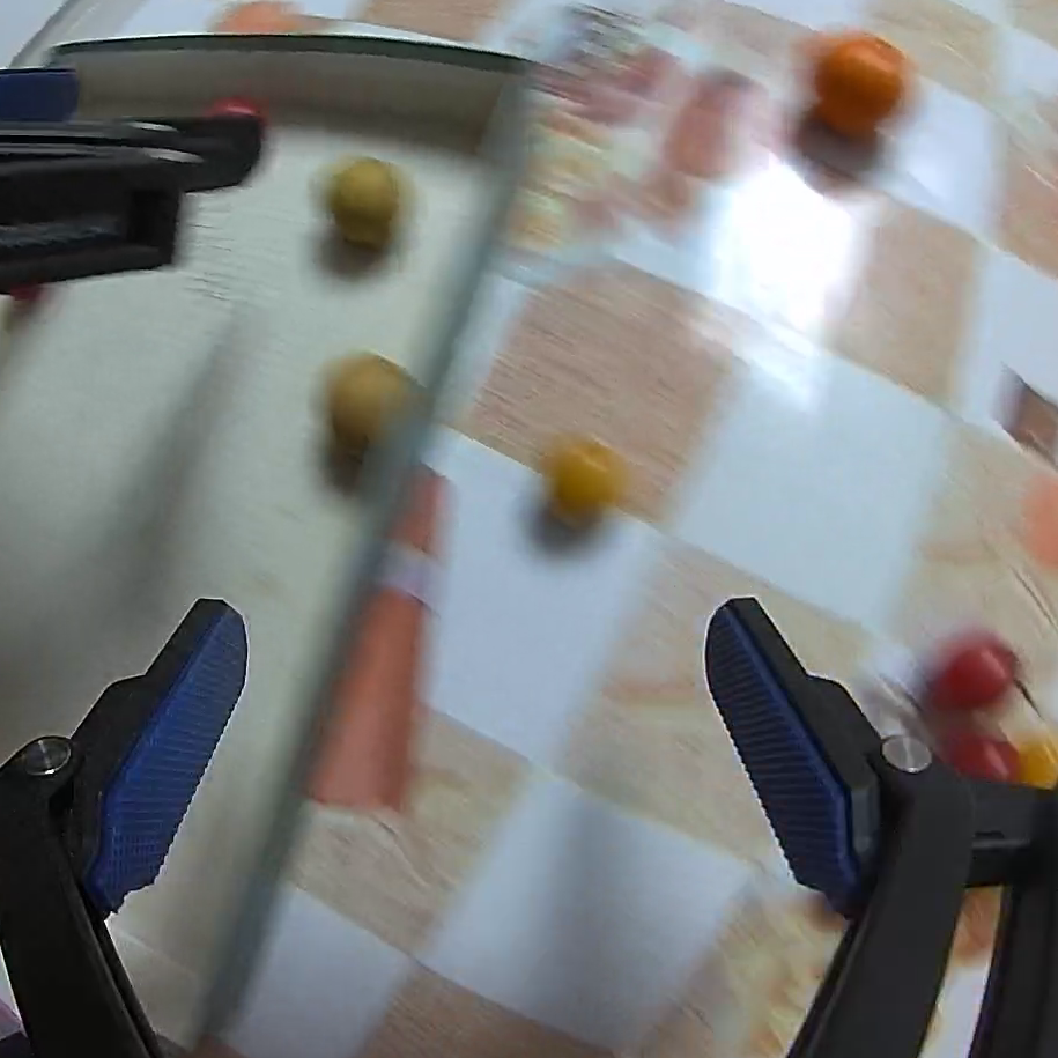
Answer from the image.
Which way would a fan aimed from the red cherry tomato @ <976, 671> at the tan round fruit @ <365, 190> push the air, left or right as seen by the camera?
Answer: Left
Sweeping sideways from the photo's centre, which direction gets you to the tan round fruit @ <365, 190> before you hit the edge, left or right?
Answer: Left
